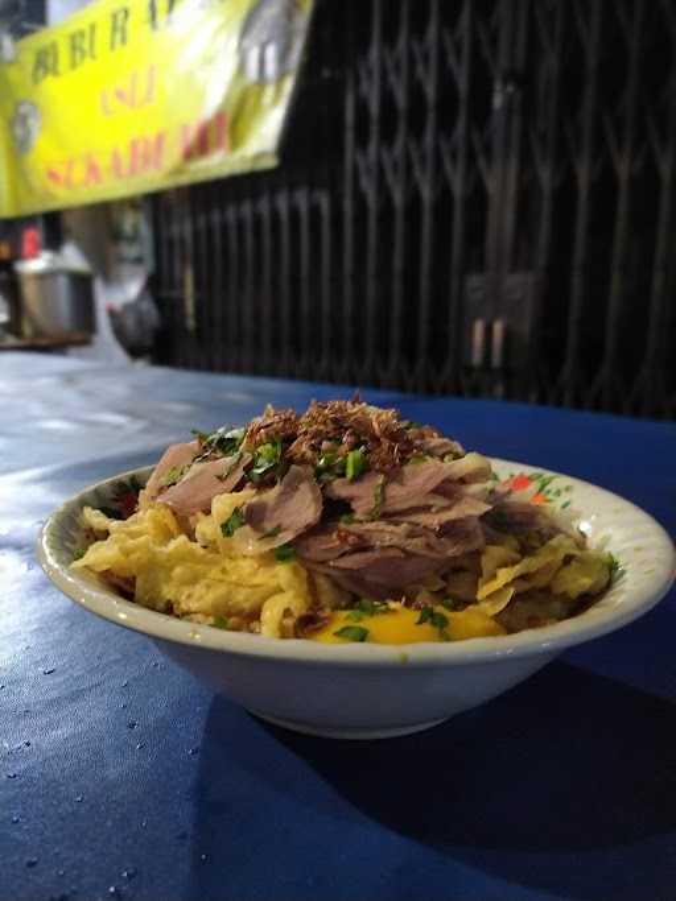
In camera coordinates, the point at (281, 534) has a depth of 332 millimetres.
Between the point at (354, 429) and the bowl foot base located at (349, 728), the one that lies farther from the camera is the point at (354, 429).
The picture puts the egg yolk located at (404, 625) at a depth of 307 millimetres.
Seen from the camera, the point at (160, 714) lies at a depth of 350 millimetres.
